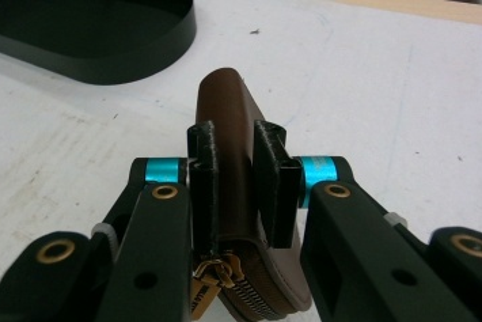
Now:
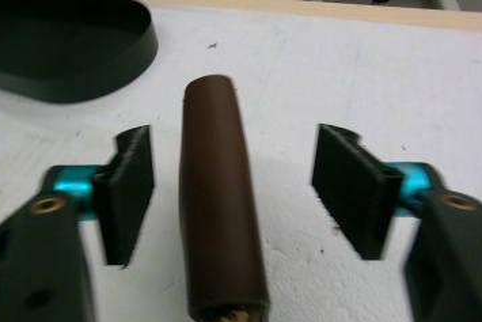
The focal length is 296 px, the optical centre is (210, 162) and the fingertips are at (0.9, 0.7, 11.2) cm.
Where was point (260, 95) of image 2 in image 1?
[306, 90]
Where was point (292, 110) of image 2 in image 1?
[340, 109]
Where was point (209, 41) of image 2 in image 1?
[251, 27]
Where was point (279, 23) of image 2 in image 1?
[325, 12]
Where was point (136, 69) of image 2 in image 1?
[175, 53]
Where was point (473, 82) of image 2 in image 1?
out of view
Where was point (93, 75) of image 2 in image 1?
[132, 57]
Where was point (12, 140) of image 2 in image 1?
[48, 119]
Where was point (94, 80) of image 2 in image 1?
[133, 62]
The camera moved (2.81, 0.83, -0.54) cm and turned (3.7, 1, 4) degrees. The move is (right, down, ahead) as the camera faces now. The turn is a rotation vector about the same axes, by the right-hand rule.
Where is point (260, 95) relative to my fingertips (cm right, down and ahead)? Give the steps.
In image 1: (306, 90)
Lens distortion: small
Corrected for the turn = (306, 90) rotated by (-3.7, -1, -4) degrees = (295, 104)
Shift in x = 295 - 260 = 35 px
Pixels from centre = 295 - 210 = 85 px
Depth = (focal length * move right - pixels from centre * move ahead) / shift = (296 * 2.81 - 85 * (-0.54)) / 35 = (831.76 - (-45.9)) / 35 = 877.66 / 35 = 25.1 cm
Right of the camera = (x - centre x) * depth / focal length = (260 - 210) * 25.1 / 296 = 4.2 cm
Down from the camera = (y - centre y) * depth / focal length = (95 - 162) * 25.1 / 296 = -5.7 cm
Offset = (right, down, depth) - fingertips = (4.2, -5.7, 25.1) - (0.9, 0.7, 11.2) = (3.3, -6.4, 13.9) cm
Between the fingers? no
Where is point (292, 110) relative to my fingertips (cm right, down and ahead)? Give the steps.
In image 1: (340, 109)
Lens distortion: small
Corrected for the turn = (340, 109) rotated by (-3.7, -1, -4) degrees = (329, 120)
Shift in x = 329 - 292 = 37 px
Pixels from centre = 329 - 210 = 119 px
Depth = (focal length * move right - pixels from centre * move ahead) / shift = (296 * 2.81 - 119 * (-0.54)) / 37 = (831.76 - (-64.26)) / 37 = 896.02 / 37 = 24.2 cm
Right of the camera = (x - centre x) * depth / focal length = (292 - 210) * 24.2 / 296 = 6.7 cm
Down from the camera = (y - centre y) * depth / focal length = (110 - 162) * 24.2 / 296 = -4.3 cm
Offset = (right, down, depth) - fingertips = (6.7, -4.3, 24.2) - (0.9, 0.7, 11.2) = (5.8, -5.0, 13.0) cm
Between the fingers? no
